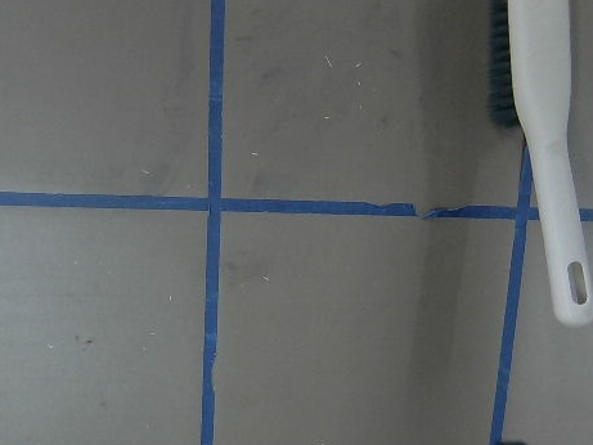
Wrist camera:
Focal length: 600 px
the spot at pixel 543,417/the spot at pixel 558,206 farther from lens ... spot at pixel 543,417
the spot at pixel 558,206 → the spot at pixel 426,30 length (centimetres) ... 15.6
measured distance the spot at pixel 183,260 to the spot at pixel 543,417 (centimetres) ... 32.3
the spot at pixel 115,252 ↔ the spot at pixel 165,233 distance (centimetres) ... 4.0
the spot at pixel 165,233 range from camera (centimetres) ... 44.2
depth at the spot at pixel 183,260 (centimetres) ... 44.7
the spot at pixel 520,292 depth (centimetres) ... 48.1
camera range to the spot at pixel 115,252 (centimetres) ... 44.0
